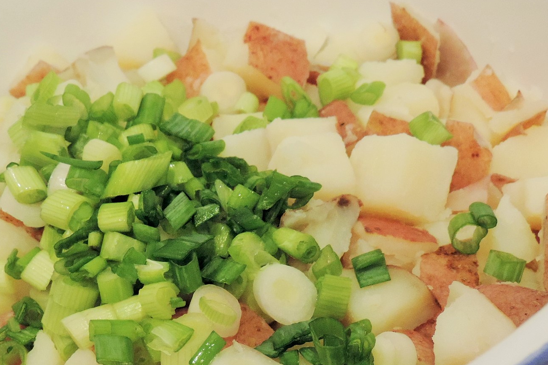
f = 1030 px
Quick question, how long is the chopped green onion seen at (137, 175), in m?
0.018 m.
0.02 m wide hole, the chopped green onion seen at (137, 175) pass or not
Yes.
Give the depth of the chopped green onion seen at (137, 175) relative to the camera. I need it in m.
0.251 m.
